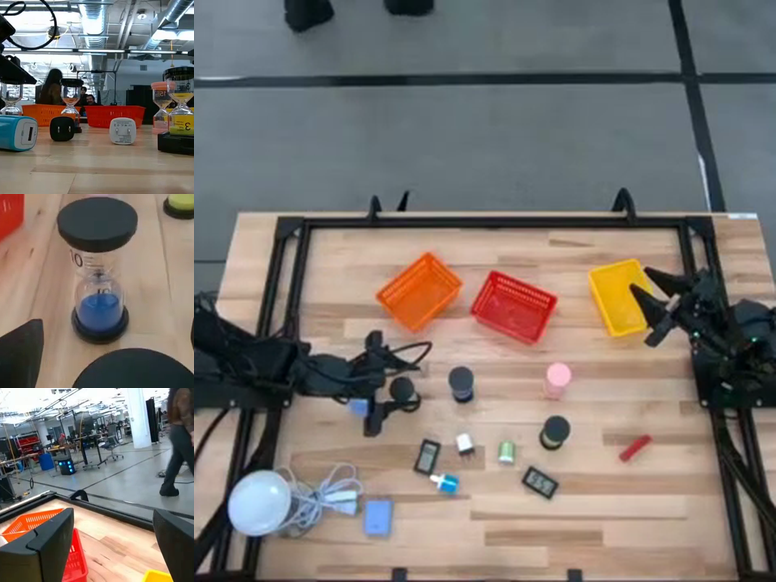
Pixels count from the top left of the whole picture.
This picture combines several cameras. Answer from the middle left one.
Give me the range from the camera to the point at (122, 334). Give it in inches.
8.7 inches.
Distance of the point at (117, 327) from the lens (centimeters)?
21.6 centimeters.
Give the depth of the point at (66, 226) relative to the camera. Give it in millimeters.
152 millimeters.
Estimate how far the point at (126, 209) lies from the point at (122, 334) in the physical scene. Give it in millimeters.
102 millimeters.
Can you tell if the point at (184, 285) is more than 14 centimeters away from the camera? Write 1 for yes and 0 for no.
1
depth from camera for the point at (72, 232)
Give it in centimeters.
14.8 centimeters.
